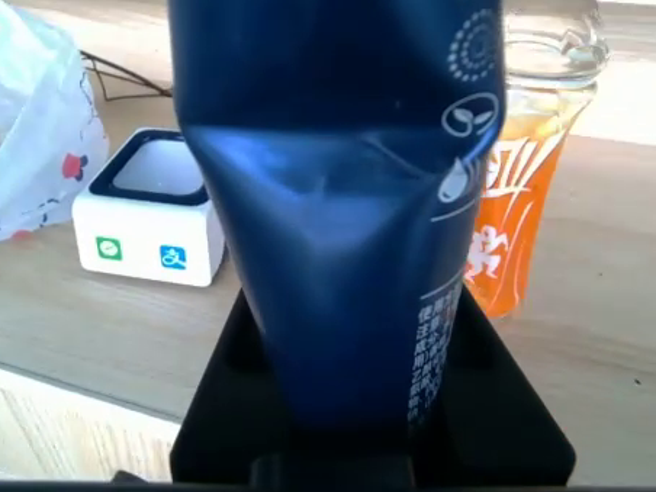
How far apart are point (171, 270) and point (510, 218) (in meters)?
0.216

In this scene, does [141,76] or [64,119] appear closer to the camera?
[64,119]

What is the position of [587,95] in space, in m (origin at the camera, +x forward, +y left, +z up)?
(0.204, -0.108, 0.063)

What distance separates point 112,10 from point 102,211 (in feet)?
1.661

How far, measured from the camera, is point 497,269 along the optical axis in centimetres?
27.0

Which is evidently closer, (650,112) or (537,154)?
(537,154)

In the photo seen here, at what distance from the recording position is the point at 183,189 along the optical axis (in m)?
0.334

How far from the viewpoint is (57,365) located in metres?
0.281

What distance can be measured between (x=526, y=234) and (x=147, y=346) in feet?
0.766

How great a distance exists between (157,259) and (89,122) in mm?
179

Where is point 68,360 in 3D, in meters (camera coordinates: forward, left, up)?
(0.283, 0.158, -0.070)

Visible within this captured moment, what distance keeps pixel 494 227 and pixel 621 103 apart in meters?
0.404

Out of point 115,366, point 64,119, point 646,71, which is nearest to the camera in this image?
point 115,366

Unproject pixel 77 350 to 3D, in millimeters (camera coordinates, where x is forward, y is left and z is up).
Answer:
(291, 156, -66)

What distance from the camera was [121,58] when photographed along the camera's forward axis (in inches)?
27.87

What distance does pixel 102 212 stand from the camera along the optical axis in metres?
0.309

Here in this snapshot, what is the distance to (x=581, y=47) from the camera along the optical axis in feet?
0.664

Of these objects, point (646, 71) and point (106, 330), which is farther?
point (646, 71)

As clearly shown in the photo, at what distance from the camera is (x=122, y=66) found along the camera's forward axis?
715 millimetres

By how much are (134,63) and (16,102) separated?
0.284 meters

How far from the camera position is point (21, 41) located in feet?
1.411

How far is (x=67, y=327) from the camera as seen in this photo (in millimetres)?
305

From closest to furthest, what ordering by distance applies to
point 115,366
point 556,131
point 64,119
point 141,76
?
1. point 556,131
2. point 115,366
3. point 64,119
4. point 141,76
